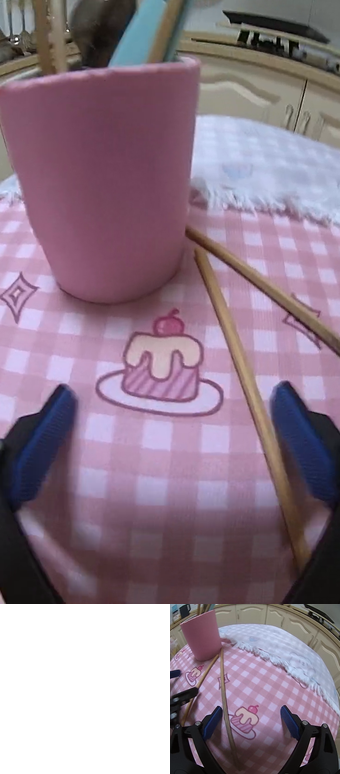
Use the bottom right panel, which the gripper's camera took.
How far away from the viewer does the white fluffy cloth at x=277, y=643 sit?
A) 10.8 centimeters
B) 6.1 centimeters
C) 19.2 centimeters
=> C
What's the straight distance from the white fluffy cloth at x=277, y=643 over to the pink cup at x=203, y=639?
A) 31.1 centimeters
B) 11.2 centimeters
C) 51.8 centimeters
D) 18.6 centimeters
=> D
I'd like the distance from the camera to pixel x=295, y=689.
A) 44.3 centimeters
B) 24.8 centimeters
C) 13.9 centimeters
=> C
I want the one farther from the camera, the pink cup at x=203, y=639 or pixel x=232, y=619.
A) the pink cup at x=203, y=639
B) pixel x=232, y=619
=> B
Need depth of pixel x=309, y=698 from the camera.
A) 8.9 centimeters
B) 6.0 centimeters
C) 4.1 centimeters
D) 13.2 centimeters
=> D
